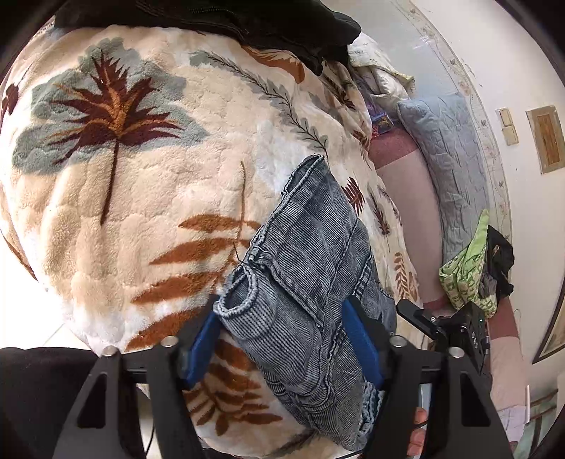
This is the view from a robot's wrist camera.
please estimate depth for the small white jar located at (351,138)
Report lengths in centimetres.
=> This photo doesn't show any small white jar.
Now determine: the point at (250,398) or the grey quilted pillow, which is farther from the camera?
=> The grey quilted pillow, I'd say.
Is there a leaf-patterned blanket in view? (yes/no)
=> yes
